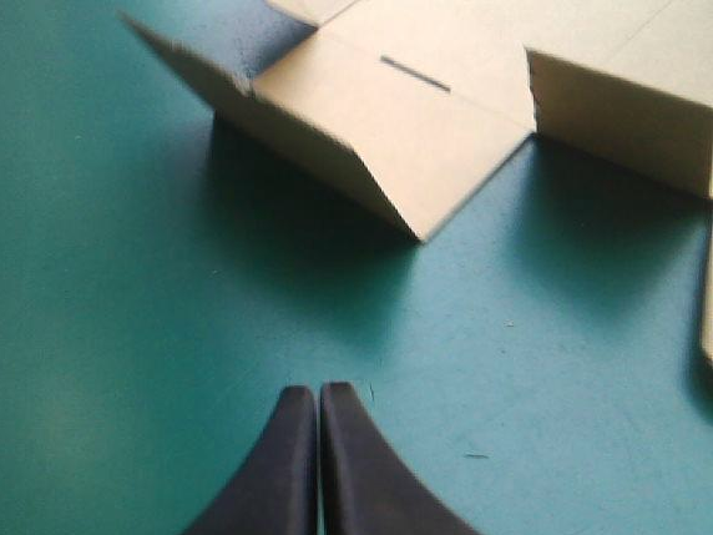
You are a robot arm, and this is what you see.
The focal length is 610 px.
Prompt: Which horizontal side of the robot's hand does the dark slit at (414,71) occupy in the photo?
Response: right

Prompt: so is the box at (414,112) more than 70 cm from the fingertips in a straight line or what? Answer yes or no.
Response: no

